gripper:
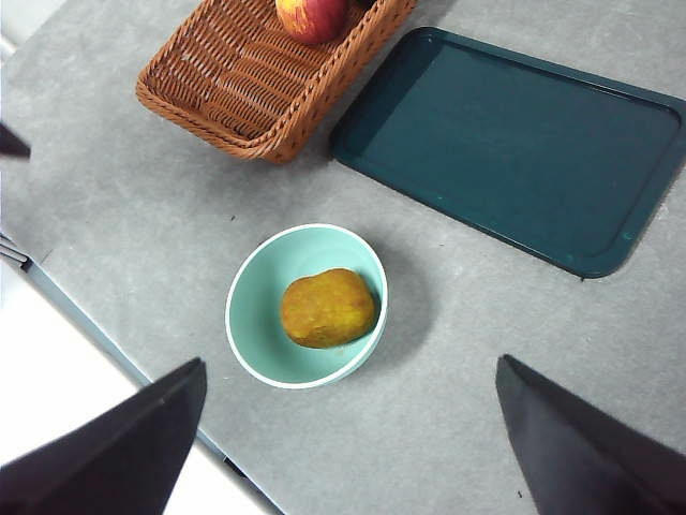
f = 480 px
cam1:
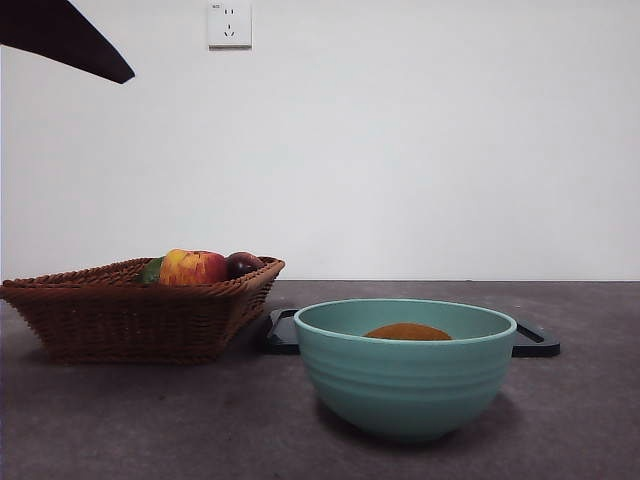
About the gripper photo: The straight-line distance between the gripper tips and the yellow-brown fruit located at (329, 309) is 8.6 inches.
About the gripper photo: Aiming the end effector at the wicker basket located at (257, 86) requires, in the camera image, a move up.
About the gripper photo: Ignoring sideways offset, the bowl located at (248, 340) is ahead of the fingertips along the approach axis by 8.5 inches.
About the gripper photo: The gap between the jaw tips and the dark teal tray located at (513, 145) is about 12.9 inches.
